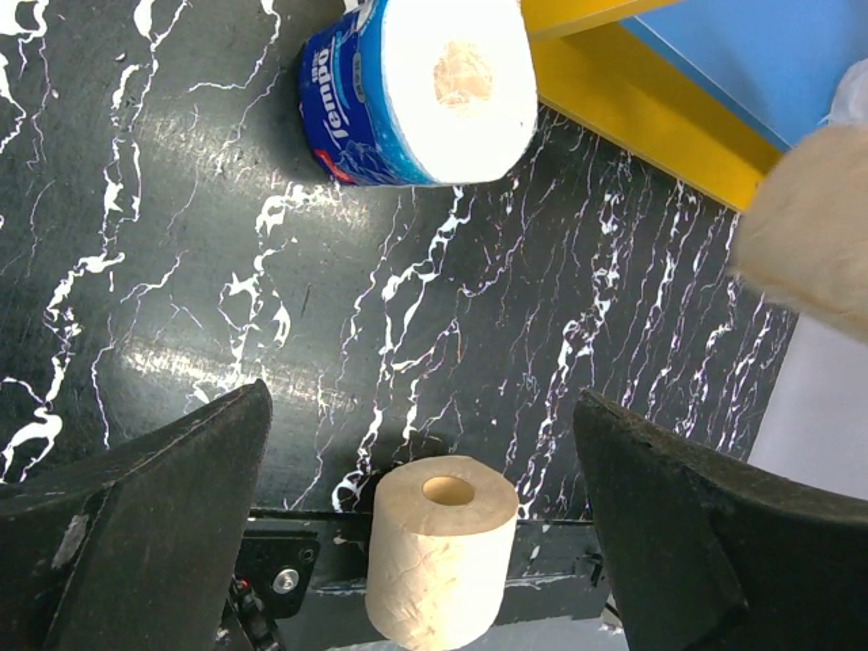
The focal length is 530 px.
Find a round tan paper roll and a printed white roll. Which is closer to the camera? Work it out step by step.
Round tan paper roll: at (444, 509), depth ~ 39.1 cm
Printed white roll: at (421, 95), depth ~ 26.5 cm
Depths: 26.5 < 39.1
Closer: printed white roll
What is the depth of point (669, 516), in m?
0.089
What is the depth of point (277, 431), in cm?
38.2
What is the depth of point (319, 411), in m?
0.398
